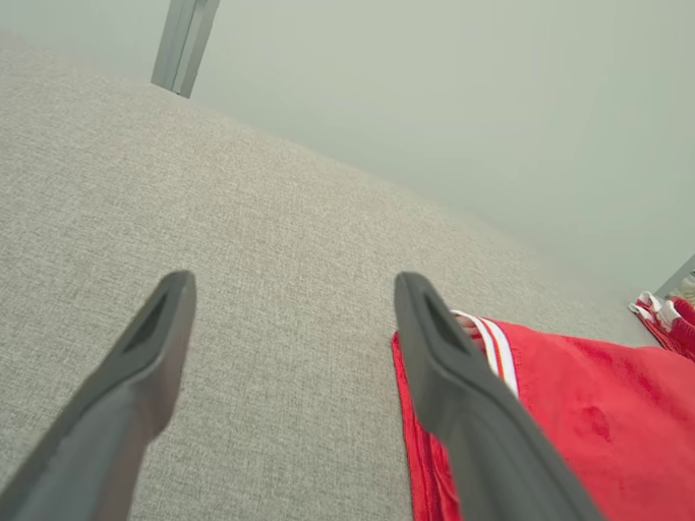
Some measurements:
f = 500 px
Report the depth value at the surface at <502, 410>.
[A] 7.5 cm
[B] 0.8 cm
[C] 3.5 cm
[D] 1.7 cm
[A] 7.5 cm
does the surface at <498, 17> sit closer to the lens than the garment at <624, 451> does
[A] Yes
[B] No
[B] No
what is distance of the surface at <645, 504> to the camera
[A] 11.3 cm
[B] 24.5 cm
[B] 24.5 cm
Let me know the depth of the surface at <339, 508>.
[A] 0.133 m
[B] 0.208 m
[B] 0.208 m
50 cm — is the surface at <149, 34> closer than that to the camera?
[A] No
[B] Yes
[A] No
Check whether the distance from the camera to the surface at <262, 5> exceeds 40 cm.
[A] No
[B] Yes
[B] Yes
